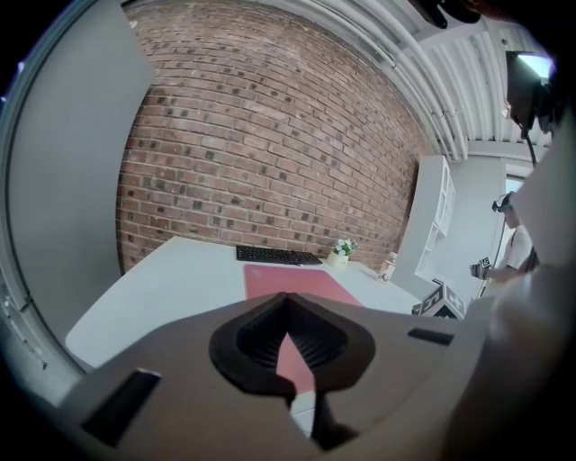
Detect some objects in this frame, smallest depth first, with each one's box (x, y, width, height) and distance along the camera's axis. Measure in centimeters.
1. pink desk mat: [244, 264, 118, 129]; 44.2 cm
2. black keyboard: [236, 245, 86, 21]; 57.6 cm
3. white bottle: [378, 252, 19, 31]; 63.8 cm
4. potted plant: [327, 239, 30, 29]; 74.1 cm

